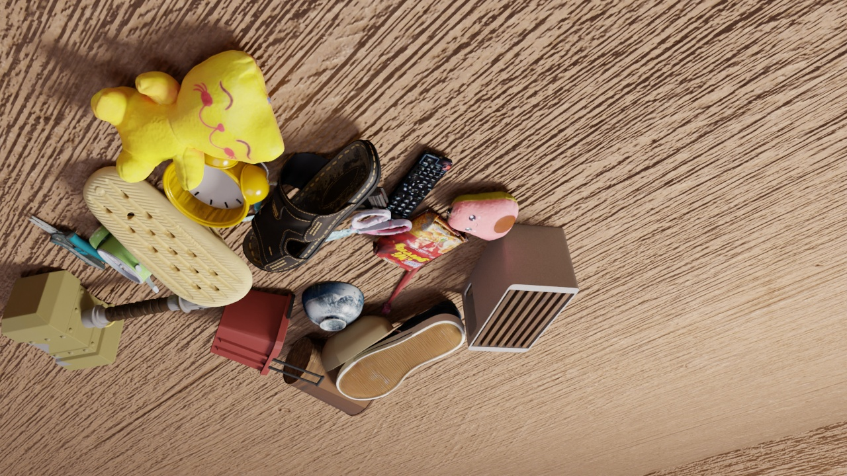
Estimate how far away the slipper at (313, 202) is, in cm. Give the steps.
Opposite edges: (366, 140), (250, 262)
Actual span across the line of sight: about 22.5 cm
Apparent span = sqrt((366 - 250)^2 + (262 - 140)^2) = 168 px
Focal length: about 610 px
Distance = focal length * actual span / apparent span = 610 * 22.5 / 168 = 81.7 cm
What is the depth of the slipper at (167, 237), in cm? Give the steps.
Opposite edges: (87, 178), (240, 299)
Actual span across the line of sight: about 27.9 cm
Apparent span = sqrt((240 - 87)^2 + (299 - 178)^2) = 195 px
Distance = focal length * actual span / apparent span = 610 * 27.9 / 195 = 87.3 cm
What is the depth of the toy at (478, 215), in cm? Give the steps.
Opposite edges: (448, 215), (518, 215)
Actual span across the line of sight: about 10.4 cm
Apparent span = 518 - 448 = 70 px
Distance = focal length * actual span / apparent span = 610 * 10.4 / 70 = 90.6 cm
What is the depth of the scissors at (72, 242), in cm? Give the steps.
Opposite edges: (29, 217), (105, 263)
Actual span across the line of sight: about 13.5 cm
Apparent span = sqrt((105 - 29)^2 + (263 - 217)^2) = 89 px
Distance = focal length * actual span / apparent span = 610 * 13.5 / 89 = 92.5 cm
